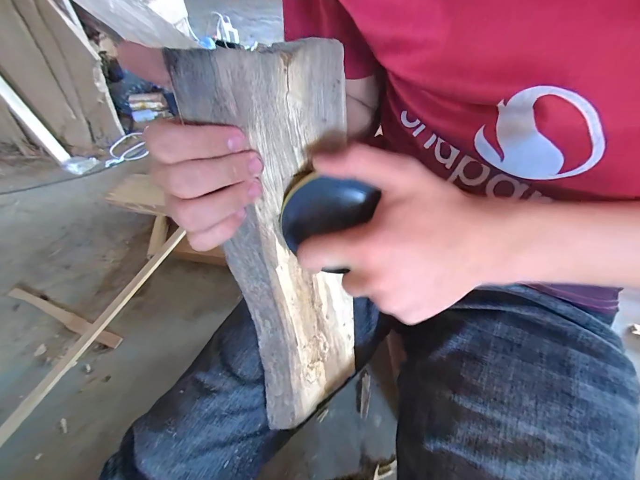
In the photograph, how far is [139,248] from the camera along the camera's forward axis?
0.69m

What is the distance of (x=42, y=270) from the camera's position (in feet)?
2.11

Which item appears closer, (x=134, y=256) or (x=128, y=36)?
(x=134, y=256)

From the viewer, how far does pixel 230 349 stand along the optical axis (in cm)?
31.2

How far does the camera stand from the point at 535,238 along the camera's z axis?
0.535ft

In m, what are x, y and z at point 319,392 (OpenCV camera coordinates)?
(-0.001, 0.167, 0.302)

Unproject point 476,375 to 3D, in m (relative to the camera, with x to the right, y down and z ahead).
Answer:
(0.134, 0.116, 0.237)

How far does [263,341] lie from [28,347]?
2.016ft

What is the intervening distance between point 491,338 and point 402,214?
166mm

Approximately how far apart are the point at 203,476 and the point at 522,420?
29.5 centimetres

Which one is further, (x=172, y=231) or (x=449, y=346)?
(x=172, y=231)

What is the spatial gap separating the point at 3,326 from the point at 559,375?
905 millimetres

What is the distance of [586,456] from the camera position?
0.638ft

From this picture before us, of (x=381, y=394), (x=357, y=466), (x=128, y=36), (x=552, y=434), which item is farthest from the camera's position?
(x=128, y=36)

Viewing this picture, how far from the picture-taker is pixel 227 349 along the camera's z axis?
312 mm

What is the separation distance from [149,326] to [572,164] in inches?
25.55

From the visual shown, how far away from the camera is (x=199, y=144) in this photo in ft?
0.48

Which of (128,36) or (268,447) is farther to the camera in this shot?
(128,36)

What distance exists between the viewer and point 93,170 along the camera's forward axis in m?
0.83

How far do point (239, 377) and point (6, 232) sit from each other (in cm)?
81.0

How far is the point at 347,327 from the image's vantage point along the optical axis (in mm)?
298

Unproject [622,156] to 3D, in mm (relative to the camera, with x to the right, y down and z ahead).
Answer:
(162, -45, 148)

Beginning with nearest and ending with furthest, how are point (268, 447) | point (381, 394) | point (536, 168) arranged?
1. point (536, 168)
2. point (268, 447)
3. point (381, 394)
